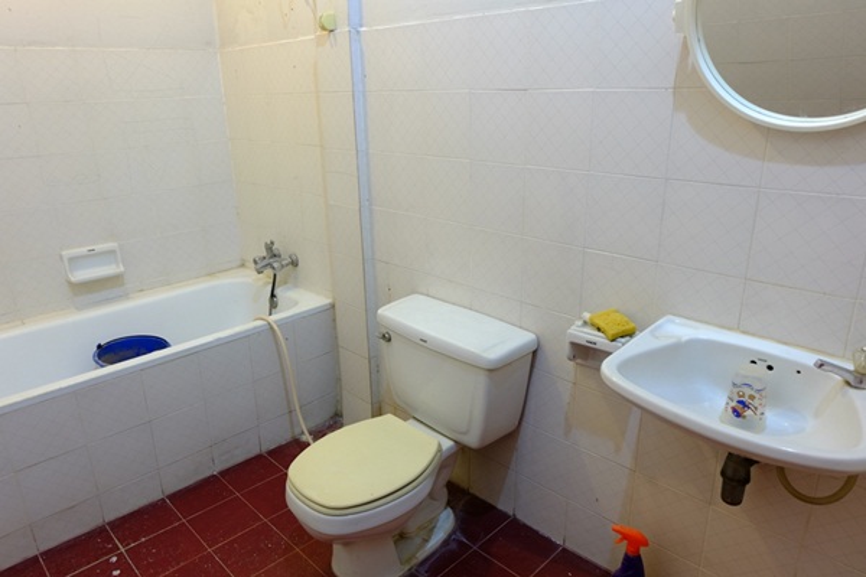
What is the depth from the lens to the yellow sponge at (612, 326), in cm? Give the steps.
Opposite edges: (599, 311), (630, 337)
Actual size across the view ~ 10.4 cm
Size in pixels = sqrt((630 - 599)**2 + (337 - 311)**2) = 40 px
Focal length ~ 580 px
Depth = focal length * actual size / size in pixels = 580 * 10.4 / 40 = 150.8 cm
